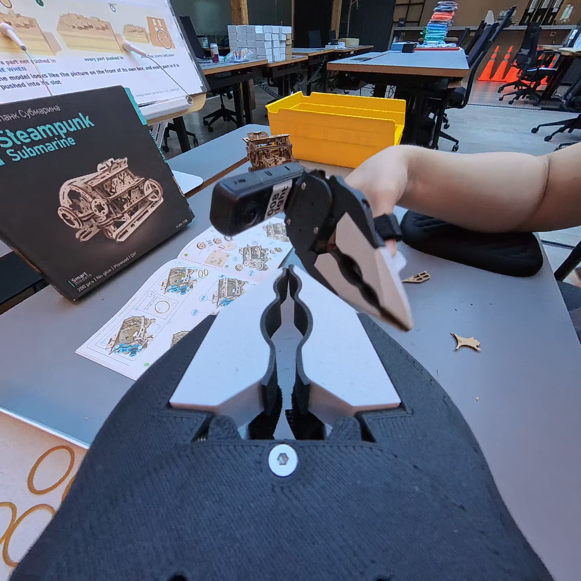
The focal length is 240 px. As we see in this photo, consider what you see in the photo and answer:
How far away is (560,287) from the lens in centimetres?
47.6

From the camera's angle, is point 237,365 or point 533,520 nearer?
point 237,365

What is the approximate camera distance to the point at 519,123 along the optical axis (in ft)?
12.160

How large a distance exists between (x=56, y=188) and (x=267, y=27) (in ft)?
11.218

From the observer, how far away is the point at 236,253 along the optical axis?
34.3cm

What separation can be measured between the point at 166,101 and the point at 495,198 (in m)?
0.475

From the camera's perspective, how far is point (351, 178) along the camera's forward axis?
0.819 ft

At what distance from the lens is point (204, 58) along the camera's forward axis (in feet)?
7.719

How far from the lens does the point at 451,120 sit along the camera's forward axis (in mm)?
3791

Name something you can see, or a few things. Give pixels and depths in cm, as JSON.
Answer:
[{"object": "instruction booklet", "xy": [195, 295], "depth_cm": 28.9}, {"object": "yellow bin", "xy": [335, 132], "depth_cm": 52.0}, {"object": "partly built wooden model", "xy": [269, 150], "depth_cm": 47.8}, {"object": "leaning kit box", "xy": [85, 188], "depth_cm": 26.8}, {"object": "grey table", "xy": [490, 361], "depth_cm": 24.0}]

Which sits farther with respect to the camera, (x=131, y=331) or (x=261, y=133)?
(x=261, y=133)

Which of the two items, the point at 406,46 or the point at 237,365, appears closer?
the point at 237,365

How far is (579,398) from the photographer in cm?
21.6

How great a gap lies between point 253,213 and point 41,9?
1.138 ft

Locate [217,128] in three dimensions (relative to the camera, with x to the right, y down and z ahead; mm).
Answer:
(-1030, -2299, 3451)

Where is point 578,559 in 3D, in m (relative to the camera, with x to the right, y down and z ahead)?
(0.177, 0.165, 0.150)

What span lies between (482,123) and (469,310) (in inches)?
197.46

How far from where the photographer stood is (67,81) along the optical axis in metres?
0.286
